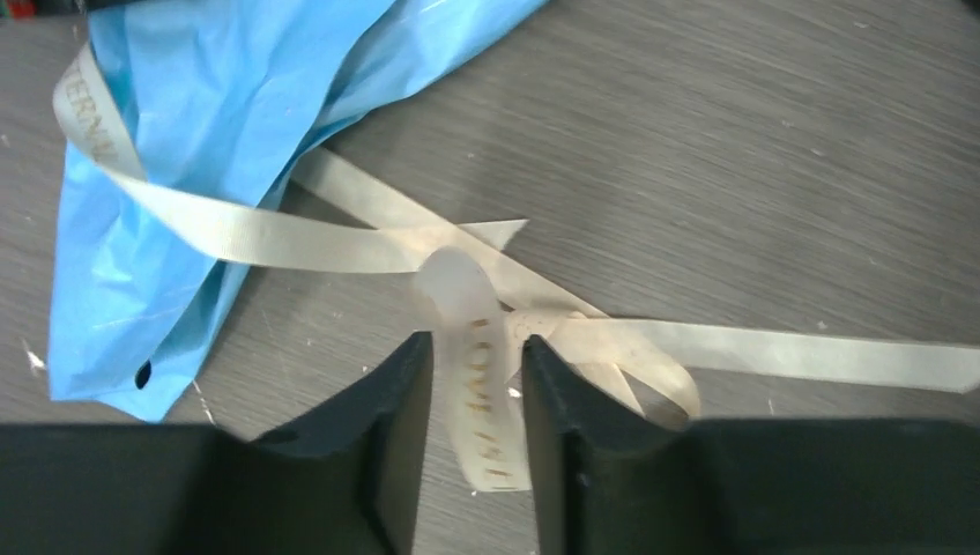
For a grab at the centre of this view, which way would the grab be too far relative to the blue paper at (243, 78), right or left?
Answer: Right
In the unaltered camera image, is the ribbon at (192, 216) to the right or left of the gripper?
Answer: Left
